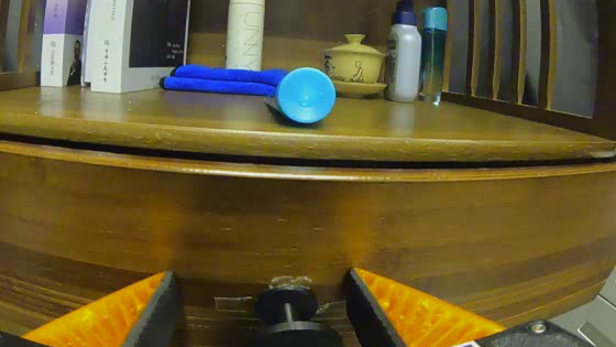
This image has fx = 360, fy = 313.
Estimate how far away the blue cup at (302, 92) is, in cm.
19.9
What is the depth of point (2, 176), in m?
0.142
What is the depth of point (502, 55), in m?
0.361
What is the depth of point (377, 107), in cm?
31.6
